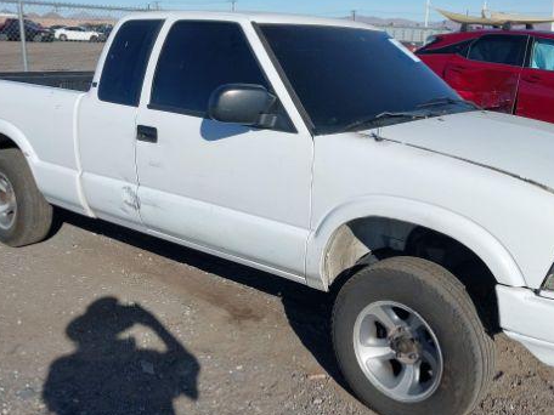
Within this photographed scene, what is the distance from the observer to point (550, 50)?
7.67m

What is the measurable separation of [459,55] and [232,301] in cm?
562

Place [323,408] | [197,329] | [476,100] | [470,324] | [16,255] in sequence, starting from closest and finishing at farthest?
[470,324] < [323,408] < [197,329] < [16,255] < [476,100]

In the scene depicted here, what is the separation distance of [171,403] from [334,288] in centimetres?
128

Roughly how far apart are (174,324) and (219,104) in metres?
1.57

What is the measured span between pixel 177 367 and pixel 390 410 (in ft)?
3.98

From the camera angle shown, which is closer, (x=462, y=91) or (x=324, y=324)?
(x=324, y=324)

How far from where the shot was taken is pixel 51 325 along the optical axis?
157 inches

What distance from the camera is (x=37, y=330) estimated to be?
12.9 ft

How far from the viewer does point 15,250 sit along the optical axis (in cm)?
521

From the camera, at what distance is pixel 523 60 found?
7796 mm

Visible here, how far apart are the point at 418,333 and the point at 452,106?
5.16ft

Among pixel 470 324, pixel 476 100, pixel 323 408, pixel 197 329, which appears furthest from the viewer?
pixel 476 100

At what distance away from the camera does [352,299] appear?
3.04m

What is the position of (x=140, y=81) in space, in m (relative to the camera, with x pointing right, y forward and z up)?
(-0.87, 4.01, 0.80)

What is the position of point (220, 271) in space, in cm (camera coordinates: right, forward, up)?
(-43, 481, -48)

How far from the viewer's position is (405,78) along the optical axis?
3.85 metres

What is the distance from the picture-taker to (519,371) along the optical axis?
3490 millimetres

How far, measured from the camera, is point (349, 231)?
10.6ft

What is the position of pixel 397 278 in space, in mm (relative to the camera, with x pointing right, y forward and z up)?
(552, 2838, -324)

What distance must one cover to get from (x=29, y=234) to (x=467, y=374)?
3684 mm

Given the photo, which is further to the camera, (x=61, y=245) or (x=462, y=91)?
(x=462, y=91)

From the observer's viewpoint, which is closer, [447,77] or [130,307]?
[130,307]
